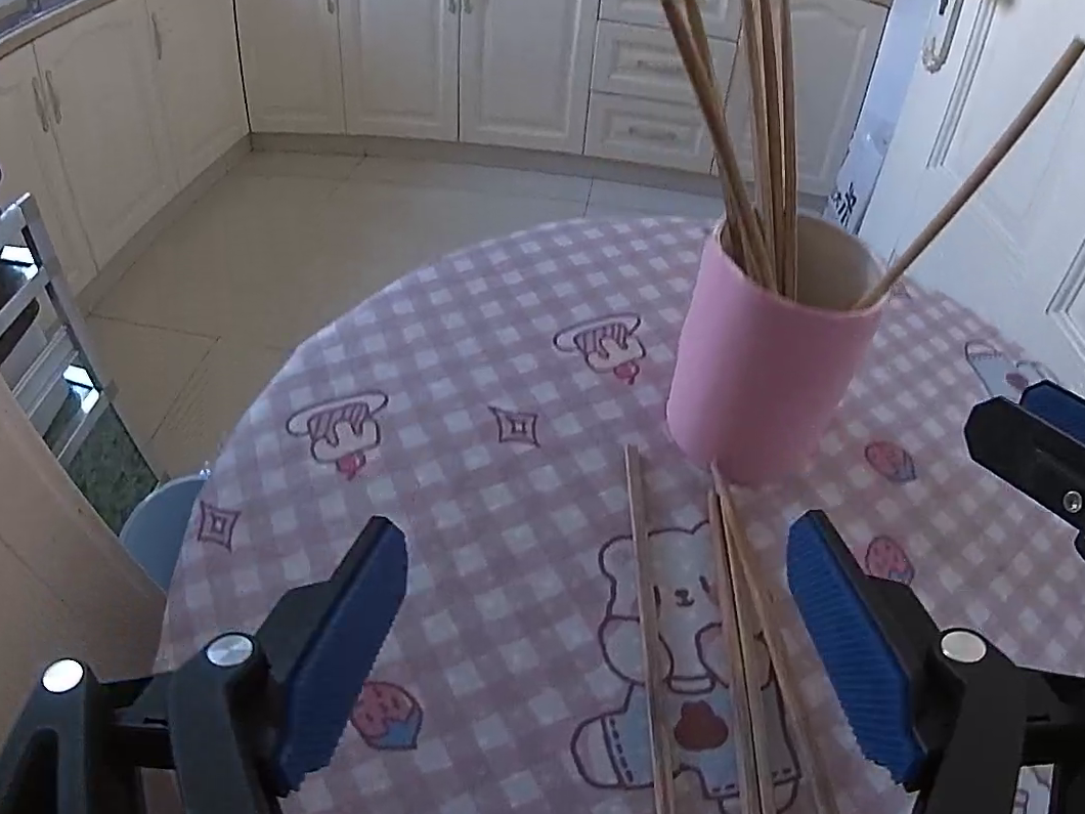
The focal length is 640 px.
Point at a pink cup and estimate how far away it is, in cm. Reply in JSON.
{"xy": [766, 367], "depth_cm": 24.9}
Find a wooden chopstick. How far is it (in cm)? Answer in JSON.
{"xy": [663, 759], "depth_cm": 19.9}
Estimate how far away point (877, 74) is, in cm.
157.6
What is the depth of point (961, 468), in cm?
31.6
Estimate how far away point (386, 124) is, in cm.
191.0
